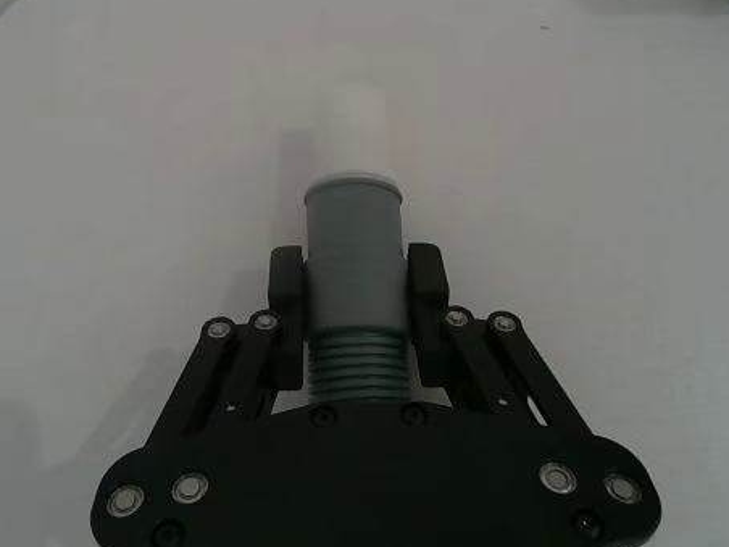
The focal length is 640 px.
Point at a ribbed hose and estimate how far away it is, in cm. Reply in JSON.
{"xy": [354, 365], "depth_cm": 13.6}
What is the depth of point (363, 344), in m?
0.138
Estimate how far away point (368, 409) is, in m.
0.105
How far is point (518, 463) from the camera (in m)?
0.096
